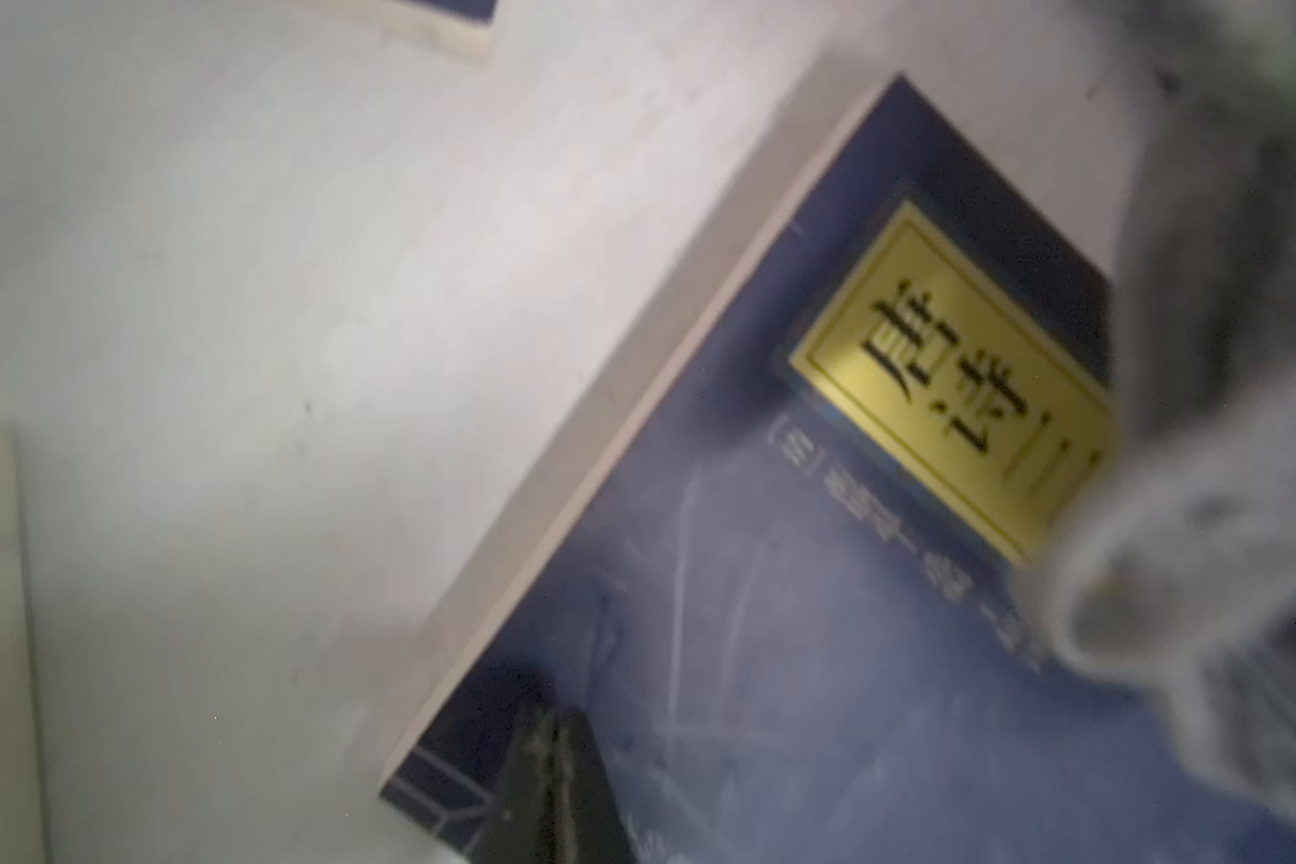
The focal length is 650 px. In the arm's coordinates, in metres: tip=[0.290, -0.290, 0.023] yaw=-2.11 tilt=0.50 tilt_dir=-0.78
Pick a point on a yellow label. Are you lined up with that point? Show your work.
Yellow label: pixel (930, 359)
Where the gripper would land: (553, 706)
Offset right in the image ≈ 0.064 m
Offset up in the image ≈ 0.053 m
Image right, in the arm's axes = (cos(yaw), sin(yaw)) = (cos(-2.11), sin(-2.11)) = (-0.513, -0.858)
Image up, in the arm's axes = (-sin(yaw), cos(yaw)) = (0.858, -0.513)
Move = offset right × image right + offset up × image up = 0.064 × (-0.513, -0.858) + 0.053 × (0.858, -0.513) = (0.013, -0.082) m
New position = tip + move = (0.290, -0.290) + (0.013, -0.082) = (0.303, -0.372) m
Distance to move = √(0.013² + (-0.082)²) = 0.083 m
Lined up (within 0.02 m)? 0.083 ≥ 0.02, so no
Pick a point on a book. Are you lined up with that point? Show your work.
Book: pixel (840, 427)
Where the gripper would land: (553, 706)
Offset right in the image ≈ 0.049 m
Offset up in the image ≈ 0.042 m
Image right, in the arm's axes = (cos(yaw), sin(yaw)) = (cos(-2.11), sin(-2.11)) = (-0.513, -0.858)
Image up, in the arm's axes = (-sin(yaw), cos(yaw)) = (0.858, -0.513)
Move = offset right × image right + offset up × image up = 0.049 × (-0.513, -0.858) + 0.042 × (0.858, -0.513) = (0.011, -0.064) m
New position = tip + move = (0.290, -0.290) + (0.011, -0.064) = (0.301, -0.354) m
Distance to move = √(0.011² + (-0.064)²) = 0.065 m
Lined up (within 0.02 m)? 0.065 ≥ 0.02, so no
